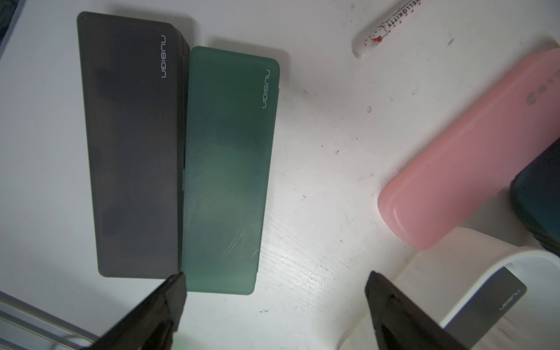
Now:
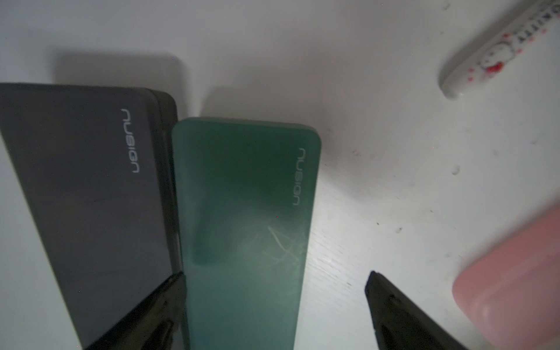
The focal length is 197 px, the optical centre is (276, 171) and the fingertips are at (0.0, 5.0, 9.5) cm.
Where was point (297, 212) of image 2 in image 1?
[264, 113]
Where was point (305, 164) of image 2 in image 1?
[270, 80]
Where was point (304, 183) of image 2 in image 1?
[269, 93]
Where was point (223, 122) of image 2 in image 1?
[221, 49]
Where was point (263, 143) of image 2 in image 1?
[245, 64]
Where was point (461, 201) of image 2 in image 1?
[374, 132]
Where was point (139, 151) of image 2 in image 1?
[168, 63]
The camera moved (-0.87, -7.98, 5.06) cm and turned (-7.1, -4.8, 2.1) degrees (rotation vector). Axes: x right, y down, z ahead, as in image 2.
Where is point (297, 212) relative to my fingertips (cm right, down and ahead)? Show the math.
In image 1: (264, 113)
Lens distortion: small
With the camera's turn undone = (264, 113) rotated by (7.1, 4.8, -2.1) degrees = (278, 86)
Disparity in y = 86 - 212 = -126 px
Pixels from centre = 86 - 171 = -85 px
Depth = (focal length × move down - pixels from centre × move ahead) / disparity = (197 × (-7.98) - (-85) × 5.06) / (-126) = (-1572.06 - (-430.1)) / (-126) = -1141.96 / (-126) = 9.1 cm
Right of the camera = (x - centre x) × depth / focal length = (297 - 276) × 9.1 / 197 = 1.0 cm
Down from the camera = (y - centre y) × depth / focal length = (212 - 171) × 9.1 / 197 = 1.9 cm
Offset = (right, down, depth) - fingertips = (1.0, 1.9, 9.1) - (0.0, 5.0, 9.5) = (1.0, -3.1, -0.4) cm
Between the fingers? no
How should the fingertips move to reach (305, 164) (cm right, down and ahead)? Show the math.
In image 1: (270, 80)
Lens distortion: small
With the camera's turn undone = (270, 80) rotated by (7.1, 4.8, -2.1) degrees = (283, 48)
Disparity in y = 48 - 164 = -116 px
Pixels from centre = 48 - 171 = -123 px
Depth = (focal length × move down - pixels from centre × move ahead) / disparity = (197 × (-7.98) - (-123) × 5.06) / (-116) = (-1572.06 - (-622.38)) / (-116) = -949.68 / (-116) = 8.2 cm
Right of the camera = (x - centre x) × depth / focal length = (305 - 276) × 8.2 / 197 = 1.2 cm
Down from the camera = (y - centre y) × depth / focal length = (164 - 171) × 8.2 / 197 = -0.3 cm
Offset = (right, down, depth) - fingertips = (1.2, -0.3, 8.2) - (0.0, 5.0, 9.5) = (1.2, -5.3, -1.3) cm
Between the fingers? no
